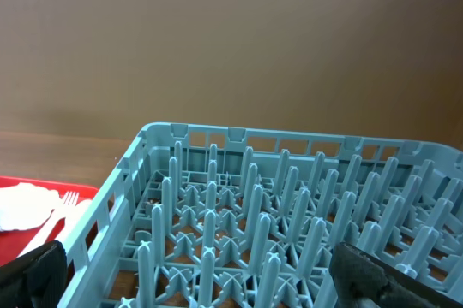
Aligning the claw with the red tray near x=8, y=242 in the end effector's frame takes 0.232 metres to the left and 0.165 metres down.
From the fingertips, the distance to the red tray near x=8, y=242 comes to 0.339 metres.
